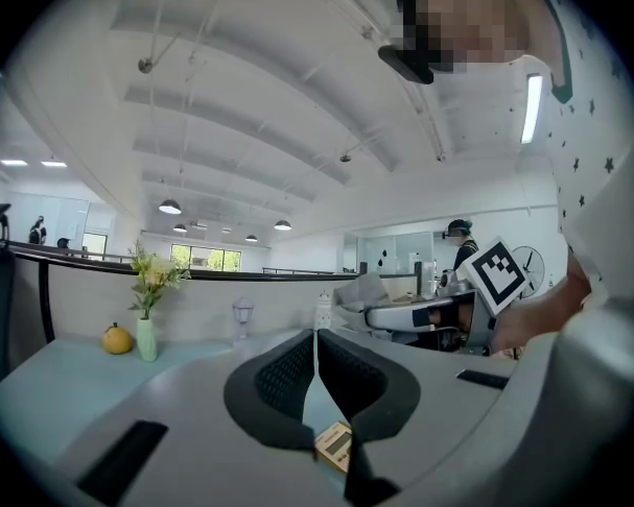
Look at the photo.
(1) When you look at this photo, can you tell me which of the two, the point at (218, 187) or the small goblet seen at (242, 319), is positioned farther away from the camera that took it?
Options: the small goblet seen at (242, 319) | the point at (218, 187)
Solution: the point at (218, 187)
